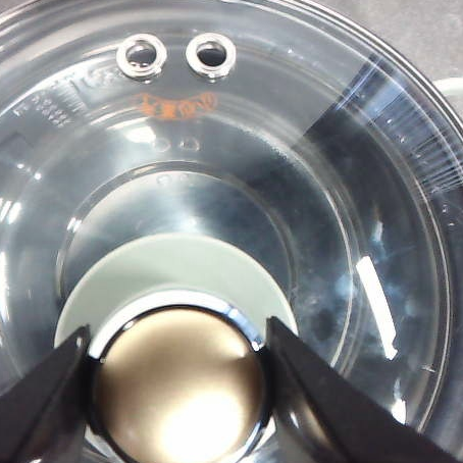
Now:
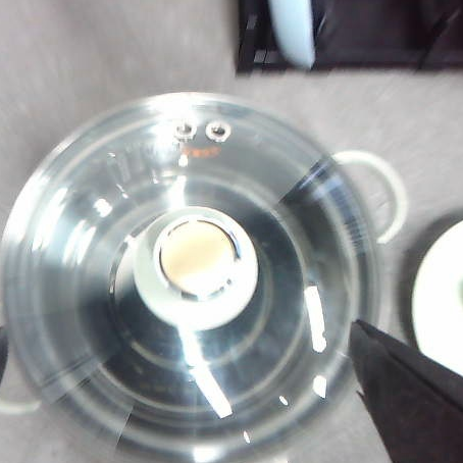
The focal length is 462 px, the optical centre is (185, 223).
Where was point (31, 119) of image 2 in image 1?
out of view
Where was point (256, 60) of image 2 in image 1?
out of view
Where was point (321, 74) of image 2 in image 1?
out of view
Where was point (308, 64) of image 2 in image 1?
out of view
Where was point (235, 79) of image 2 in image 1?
out of view
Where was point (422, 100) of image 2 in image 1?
out of view
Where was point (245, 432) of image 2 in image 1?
out of view
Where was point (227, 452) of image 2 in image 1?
out of view
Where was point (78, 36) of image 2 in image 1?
out of view
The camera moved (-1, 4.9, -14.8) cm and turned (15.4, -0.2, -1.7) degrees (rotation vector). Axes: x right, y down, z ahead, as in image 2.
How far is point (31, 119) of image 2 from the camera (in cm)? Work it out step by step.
Match in image 1: out of view, so can't triangulate
Depth ≈ 47.5 cm
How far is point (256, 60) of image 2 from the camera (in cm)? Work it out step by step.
Match in image 1: out of view, so can't triangulate
Depth ≈ 46.8 cm
